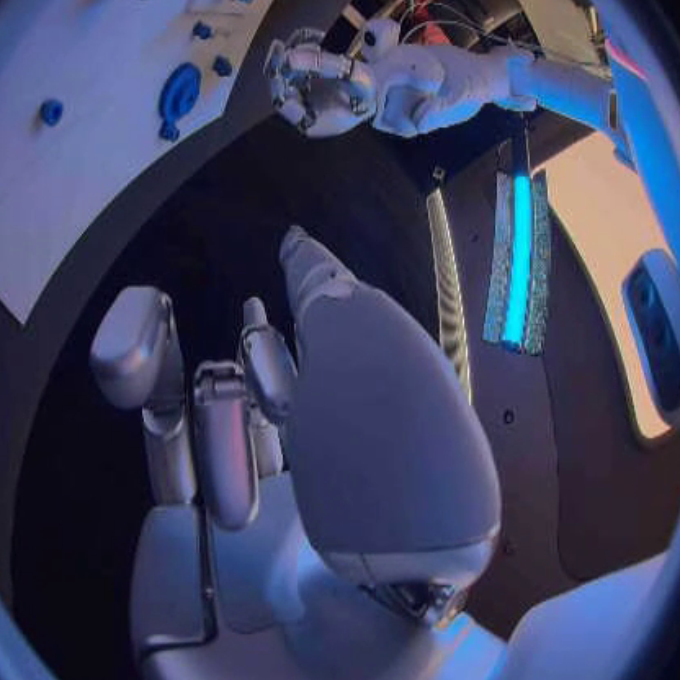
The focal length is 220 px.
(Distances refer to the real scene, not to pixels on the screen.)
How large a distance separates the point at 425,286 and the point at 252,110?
1.71 meters

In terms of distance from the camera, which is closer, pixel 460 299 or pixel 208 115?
pixel 208 115

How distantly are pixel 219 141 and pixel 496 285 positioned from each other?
654 mm

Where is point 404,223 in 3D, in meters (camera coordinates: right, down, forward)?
(0.608, -0.859, 1.913)

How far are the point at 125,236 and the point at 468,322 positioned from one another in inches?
79.35

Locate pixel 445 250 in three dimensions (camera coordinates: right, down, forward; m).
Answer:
(1.155, -0.767, 2.210)

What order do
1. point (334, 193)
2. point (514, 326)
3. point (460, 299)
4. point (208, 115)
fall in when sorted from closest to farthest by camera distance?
point (208, 115) → point (514, 326) → point (334, 193) → point (460, 299)

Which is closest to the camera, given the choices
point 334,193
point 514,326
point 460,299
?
point 514,326

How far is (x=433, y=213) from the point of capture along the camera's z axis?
8.624 feet

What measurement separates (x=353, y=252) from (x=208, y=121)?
999mm

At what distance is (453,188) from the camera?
99.02 inches

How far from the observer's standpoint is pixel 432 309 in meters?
1.81

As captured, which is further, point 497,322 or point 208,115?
point 497,322

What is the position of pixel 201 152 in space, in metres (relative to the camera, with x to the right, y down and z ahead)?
(-0.262, -0.298, 0.321)

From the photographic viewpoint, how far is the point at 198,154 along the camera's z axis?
0.31 meters

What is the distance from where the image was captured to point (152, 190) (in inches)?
9.17

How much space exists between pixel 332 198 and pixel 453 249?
155.9cm

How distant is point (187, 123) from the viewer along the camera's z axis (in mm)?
207

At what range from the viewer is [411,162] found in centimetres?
265.3

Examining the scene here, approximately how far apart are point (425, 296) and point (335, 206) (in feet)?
3.23

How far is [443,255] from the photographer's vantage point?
2198mm

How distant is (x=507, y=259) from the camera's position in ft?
1.35

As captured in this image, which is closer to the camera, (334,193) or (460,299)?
(334,193)
